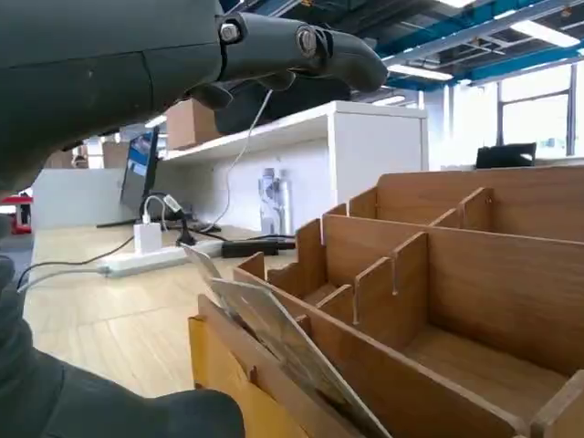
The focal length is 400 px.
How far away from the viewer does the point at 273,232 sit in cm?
103.0

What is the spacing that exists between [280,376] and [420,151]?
1.955 feet

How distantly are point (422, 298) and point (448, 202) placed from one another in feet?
0.246

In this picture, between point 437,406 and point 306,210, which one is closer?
point 437,406

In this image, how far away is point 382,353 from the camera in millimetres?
131

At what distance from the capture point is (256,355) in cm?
16.4

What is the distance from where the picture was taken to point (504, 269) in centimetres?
17.1

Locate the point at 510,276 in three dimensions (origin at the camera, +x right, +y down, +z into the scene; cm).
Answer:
(9.2, 2.4, 16.9)

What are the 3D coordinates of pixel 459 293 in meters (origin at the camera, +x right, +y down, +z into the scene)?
(0.080, 0.036, 0.192)

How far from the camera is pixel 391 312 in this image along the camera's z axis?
19.6 centimetres

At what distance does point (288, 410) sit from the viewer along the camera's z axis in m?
0.142

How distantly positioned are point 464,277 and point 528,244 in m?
0.036

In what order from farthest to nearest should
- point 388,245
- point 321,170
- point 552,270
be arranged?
point 321,170 > point 388,245 > point 552,270

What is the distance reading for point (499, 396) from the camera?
15.2 centimetres

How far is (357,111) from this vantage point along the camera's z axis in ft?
1.956

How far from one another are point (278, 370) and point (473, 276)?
0.100 m

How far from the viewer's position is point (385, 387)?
0.131 m

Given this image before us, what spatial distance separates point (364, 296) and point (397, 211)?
0.389 ft

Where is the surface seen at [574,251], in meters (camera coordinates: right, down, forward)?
(0.102, 0.012, 0.146)

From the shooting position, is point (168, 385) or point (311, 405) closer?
point (311, 405)

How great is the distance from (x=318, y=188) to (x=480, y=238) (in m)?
0.729

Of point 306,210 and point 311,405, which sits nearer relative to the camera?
point 311,405

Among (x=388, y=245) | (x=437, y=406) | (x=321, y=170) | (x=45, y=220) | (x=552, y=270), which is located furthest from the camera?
(x=45, y=220)
